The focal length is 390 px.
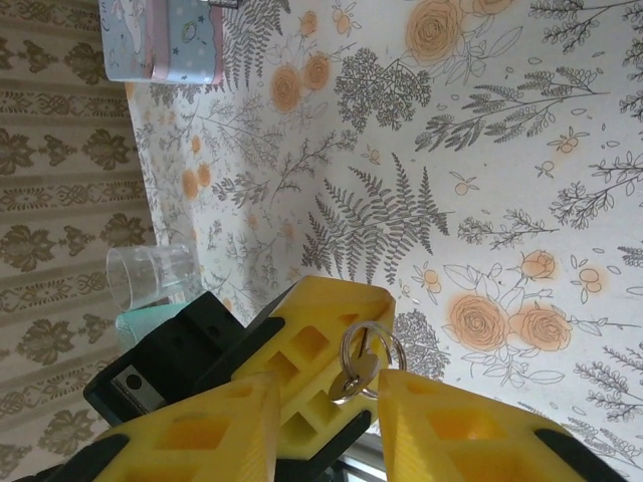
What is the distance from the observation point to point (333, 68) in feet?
1.020

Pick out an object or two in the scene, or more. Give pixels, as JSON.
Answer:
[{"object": "clear cup", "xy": [151, 276]}]

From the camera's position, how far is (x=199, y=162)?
47.9cm

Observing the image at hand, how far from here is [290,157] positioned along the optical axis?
1.192 ft

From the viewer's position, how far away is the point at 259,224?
0.416 metres

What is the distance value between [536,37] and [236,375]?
226 mm

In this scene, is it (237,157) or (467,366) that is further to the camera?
(237,157)

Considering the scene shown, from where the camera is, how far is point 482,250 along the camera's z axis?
0.828ft

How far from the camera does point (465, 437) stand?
73mm

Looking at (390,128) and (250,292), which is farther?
(250,292)

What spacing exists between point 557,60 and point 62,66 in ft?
2.299

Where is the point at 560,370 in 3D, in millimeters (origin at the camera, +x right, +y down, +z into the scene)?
(141, 77, 231)

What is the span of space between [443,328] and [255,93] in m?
0.276

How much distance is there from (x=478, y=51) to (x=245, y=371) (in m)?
0.222

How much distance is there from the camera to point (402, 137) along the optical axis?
0.279 metres

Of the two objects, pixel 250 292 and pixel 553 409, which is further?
pixel 250 292

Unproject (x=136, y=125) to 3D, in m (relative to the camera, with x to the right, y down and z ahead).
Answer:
(-0.286, -0.176, 0.591)

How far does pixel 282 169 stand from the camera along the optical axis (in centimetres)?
37.4
